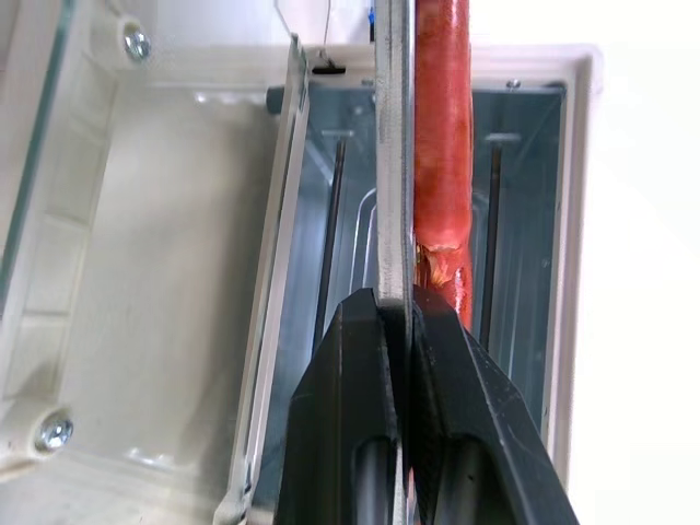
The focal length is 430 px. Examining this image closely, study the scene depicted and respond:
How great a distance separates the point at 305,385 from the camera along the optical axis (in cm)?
6.5

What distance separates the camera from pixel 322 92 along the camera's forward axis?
260mm

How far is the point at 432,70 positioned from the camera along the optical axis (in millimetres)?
103

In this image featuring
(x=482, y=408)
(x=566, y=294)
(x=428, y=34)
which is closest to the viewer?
(x=482, y=408)

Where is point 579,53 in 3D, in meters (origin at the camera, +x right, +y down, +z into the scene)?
(0.114, -0.102, 0.208)

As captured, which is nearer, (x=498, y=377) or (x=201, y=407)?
(x=498, y=377)

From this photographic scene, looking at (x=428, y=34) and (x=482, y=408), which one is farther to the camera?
(x=428, y=34)

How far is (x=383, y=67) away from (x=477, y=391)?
53 mm

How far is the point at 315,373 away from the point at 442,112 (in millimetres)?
72

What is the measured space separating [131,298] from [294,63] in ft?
0.492

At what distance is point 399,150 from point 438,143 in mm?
38

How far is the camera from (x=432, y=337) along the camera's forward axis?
0.226ft

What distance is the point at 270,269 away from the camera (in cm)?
21.8

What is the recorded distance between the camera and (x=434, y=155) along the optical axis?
0.104m

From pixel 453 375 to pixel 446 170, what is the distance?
0.057 metres

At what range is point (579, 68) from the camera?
20.7 centimetres

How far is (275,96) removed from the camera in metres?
0.250

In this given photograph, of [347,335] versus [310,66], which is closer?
[347,335]

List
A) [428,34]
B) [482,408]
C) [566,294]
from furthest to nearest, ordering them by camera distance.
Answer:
1. [566,294]
2. [428,34]
3. [482,408]

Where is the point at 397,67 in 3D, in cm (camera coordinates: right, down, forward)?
(0.9, -3.2, 7.0)

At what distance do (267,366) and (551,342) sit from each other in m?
0.141

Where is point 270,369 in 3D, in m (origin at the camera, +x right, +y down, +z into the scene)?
(-0.038, 0.056, 0.224)

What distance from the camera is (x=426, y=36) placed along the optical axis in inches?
4.05
